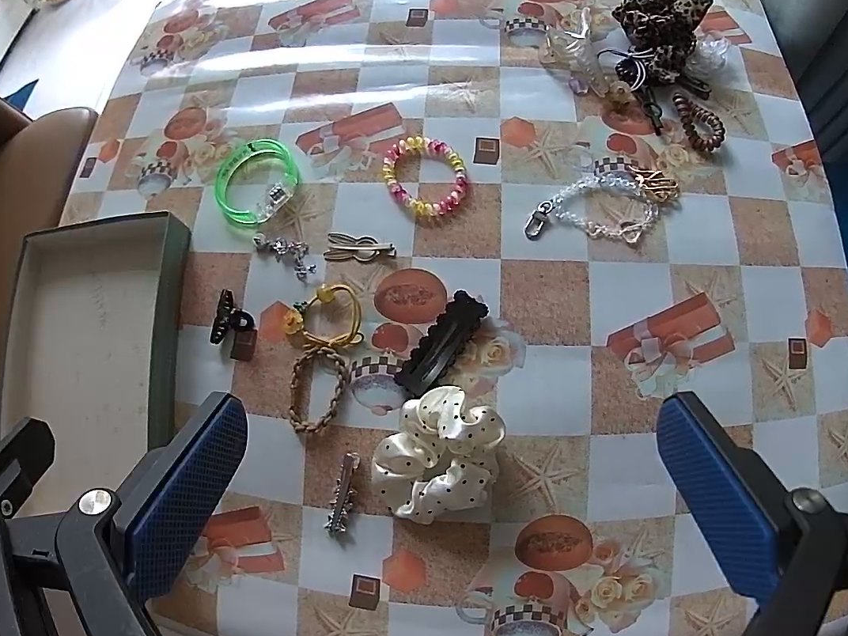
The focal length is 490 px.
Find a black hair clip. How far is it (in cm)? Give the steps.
Location: (464, 313)
Edge pixels: (405, 391), (475, 300)
Apparent size = √((475 − 405)² + (391 − 300)²) = 115 px
True size ≈ 8.0 cm
Depth = focal length × true size / apparent size = 490 × 8.0 / 115 = 34.1 cm
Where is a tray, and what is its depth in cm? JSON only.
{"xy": [91, 346], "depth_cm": 34.7}
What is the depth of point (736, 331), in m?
0.329
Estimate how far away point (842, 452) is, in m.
0.280
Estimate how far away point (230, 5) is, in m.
0.486
